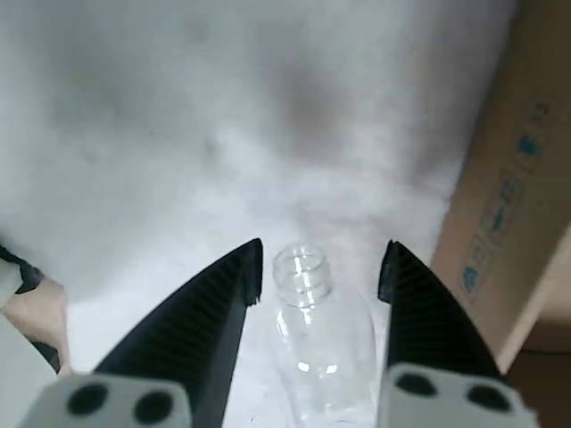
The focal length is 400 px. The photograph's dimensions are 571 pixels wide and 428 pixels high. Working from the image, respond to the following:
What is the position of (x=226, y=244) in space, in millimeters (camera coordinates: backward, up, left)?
(-154, -12, 26)

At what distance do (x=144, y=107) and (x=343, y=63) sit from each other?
0.07 metres

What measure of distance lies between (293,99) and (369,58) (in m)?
0.03

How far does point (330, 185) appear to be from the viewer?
0.477 feet

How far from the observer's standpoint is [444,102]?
0.440ft

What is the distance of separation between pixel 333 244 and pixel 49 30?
0.12 m

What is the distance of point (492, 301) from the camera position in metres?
0.12

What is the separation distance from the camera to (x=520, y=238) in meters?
0.11

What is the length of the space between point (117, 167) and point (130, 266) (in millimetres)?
40

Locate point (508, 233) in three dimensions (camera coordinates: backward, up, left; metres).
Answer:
(-0.114, -0.005, -0.060)

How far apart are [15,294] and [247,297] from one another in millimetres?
105

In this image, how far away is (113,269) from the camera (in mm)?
157

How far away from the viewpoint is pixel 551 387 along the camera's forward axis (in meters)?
0.18

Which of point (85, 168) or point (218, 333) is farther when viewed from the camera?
point (85, 168)

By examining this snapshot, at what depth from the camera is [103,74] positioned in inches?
5.00

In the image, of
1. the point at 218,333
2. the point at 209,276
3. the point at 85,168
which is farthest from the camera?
the point at 85,168

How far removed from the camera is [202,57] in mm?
126

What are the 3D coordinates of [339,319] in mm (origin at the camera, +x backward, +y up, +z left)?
(-178, -47, -20)

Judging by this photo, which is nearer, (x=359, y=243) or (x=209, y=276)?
(x=209, y=276)

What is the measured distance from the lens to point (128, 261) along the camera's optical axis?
155 millimetres

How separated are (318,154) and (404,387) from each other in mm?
85

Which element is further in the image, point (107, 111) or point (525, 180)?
point (107, 111)

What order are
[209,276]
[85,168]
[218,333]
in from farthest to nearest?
[85,168]
[209,276]
[218,333]
